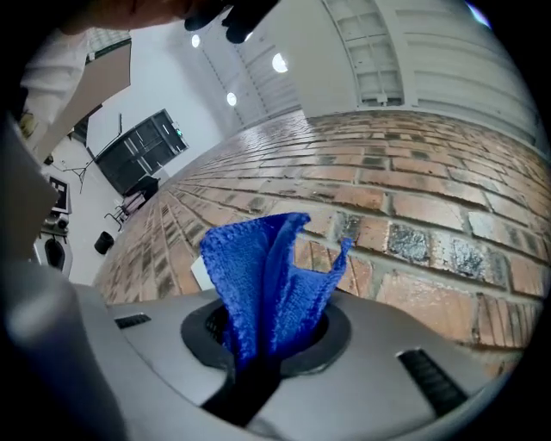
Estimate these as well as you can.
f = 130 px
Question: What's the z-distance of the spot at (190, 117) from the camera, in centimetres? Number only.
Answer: 310.1

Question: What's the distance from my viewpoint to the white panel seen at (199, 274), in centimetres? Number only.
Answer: 17.7

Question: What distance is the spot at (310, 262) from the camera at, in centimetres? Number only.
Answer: 13.9

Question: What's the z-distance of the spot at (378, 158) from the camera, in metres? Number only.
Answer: 0.218

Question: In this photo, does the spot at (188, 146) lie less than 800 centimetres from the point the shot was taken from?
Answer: yes

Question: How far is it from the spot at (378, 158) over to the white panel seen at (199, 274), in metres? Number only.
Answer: 0.397

